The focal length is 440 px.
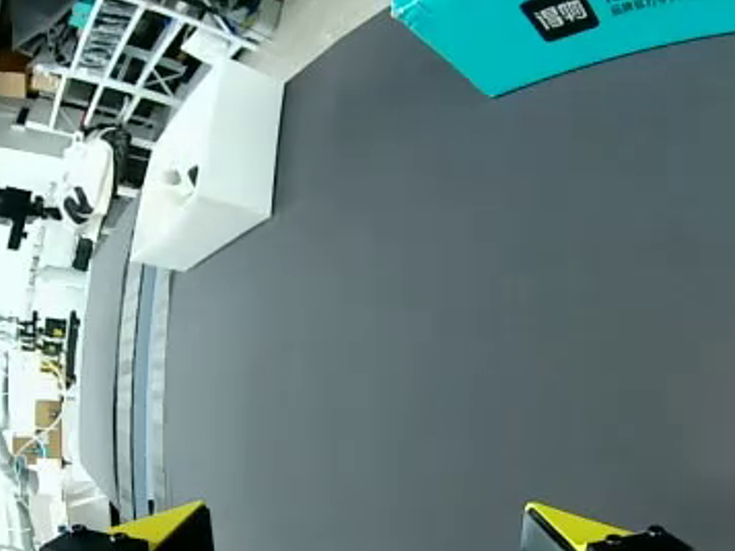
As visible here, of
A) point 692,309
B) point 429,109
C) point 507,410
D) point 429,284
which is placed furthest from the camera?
point 429,109

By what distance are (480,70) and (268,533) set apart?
0.67 metres

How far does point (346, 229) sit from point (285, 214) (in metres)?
0.16

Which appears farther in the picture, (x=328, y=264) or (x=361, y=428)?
(x=328, y=264)

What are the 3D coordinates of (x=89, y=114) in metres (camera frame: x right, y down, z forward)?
(-2.950, -1.900, 3.767)

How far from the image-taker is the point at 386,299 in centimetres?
48.5

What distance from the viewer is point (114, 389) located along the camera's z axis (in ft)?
4.54

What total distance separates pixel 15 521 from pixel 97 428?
617 millimetres

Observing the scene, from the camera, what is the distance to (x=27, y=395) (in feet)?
10.79

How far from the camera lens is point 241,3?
2911mm

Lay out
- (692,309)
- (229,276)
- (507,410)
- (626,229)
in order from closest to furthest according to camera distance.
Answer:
(692,309) → (626,229) → (507,410) → (229,276)

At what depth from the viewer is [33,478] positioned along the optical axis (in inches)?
50.11

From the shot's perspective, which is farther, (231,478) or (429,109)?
(231,478)

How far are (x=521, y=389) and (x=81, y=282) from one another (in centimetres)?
409.1

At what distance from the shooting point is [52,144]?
3.96 metres

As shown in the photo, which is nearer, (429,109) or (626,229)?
(626,229)

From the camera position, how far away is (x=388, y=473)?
428mm

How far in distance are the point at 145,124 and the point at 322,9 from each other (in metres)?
3.18

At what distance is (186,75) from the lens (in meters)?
4.00

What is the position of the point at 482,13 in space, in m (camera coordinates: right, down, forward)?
(0.097, -0.234, 0.319)

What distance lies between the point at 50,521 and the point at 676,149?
5531mm

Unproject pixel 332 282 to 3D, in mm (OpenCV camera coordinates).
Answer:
(-45, 9, 558)

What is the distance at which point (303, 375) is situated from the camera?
1.848 feet
